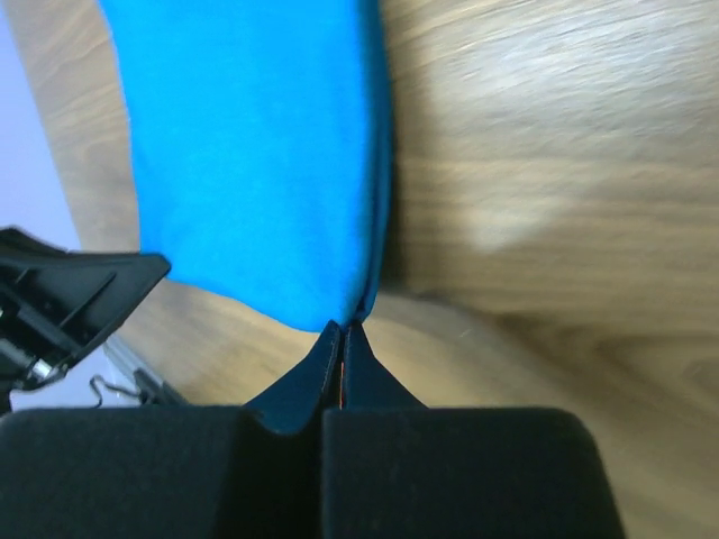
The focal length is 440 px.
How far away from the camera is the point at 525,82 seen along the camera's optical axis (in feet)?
0.371

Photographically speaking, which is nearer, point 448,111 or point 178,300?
point 448,111

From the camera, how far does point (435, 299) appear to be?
0.159 metres

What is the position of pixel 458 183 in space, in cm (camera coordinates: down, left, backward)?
(-2.7, -3.0, -13.7)

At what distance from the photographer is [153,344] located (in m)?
0.479

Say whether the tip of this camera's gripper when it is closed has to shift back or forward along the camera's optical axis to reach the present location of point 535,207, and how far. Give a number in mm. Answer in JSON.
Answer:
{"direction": "back", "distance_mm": 28}

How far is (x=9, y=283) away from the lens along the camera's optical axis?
27.4 cm

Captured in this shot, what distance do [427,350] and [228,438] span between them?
141mm

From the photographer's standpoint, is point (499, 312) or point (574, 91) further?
point (499, 312)

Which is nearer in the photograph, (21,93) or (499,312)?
(499,312)

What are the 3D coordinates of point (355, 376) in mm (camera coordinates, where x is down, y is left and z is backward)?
(22, 2, -94)

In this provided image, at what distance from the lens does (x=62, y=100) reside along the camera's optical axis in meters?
0.451

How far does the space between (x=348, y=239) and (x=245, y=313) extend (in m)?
0.151

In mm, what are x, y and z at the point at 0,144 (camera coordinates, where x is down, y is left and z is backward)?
(-168, 477, -574)

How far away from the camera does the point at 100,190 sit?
0.449 meters

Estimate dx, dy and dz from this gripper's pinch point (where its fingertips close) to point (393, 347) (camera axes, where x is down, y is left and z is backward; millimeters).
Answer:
(12, -19, -35)

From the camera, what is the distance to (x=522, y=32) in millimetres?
110

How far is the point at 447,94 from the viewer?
0.427ft

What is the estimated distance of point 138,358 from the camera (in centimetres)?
56.4

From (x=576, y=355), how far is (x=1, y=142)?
28.61 inches

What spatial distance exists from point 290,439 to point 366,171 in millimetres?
112

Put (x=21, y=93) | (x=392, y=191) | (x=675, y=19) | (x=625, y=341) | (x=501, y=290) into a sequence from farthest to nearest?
(x=21, y=93) > (x=392, y=191) > (x=501, y=290) > (x=625, y=341) > (x=675, y=19)

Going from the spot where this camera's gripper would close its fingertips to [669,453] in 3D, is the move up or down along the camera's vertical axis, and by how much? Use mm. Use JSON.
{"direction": "down", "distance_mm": 28}

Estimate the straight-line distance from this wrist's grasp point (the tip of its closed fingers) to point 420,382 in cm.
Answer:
4.9

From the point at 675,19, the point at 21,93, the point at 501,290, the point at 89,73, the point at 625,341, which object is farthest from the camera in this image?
the point at 21,93

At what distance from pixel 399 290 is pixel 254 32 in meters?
0.113

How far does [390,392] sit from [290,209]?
0.113 m
